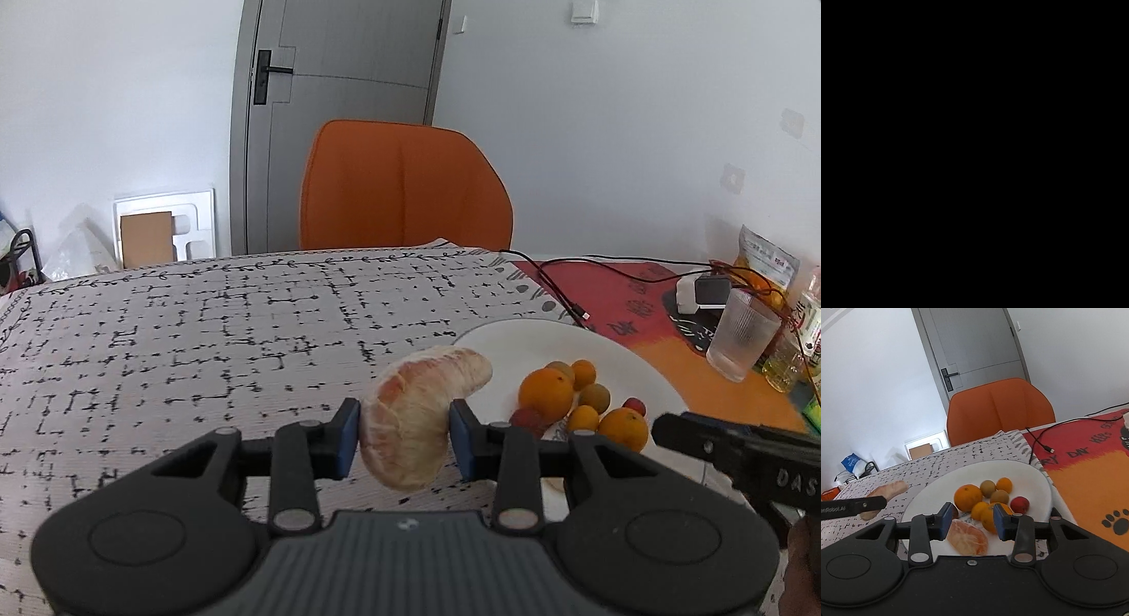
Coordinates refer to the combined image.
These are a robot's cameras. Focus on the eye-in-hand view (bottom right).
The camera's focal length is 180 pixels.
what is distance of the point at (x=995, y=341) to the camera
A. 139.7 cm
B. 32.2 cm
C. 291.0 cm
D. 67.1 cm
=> A
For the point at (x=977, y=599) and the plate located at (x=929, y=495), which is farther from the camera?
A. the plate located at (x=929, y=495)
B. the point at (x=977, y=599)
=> A
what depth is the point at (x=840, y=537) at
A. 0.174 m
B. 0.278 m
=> B
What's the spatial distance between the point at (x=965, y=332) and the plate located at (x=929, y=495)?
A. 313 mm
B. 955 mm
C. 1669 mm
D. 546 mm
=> C
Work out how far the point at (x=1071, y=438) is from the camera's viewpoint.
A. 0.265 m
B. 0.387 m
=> B
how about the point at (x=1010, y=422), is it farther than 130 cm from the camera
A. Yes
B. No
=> B
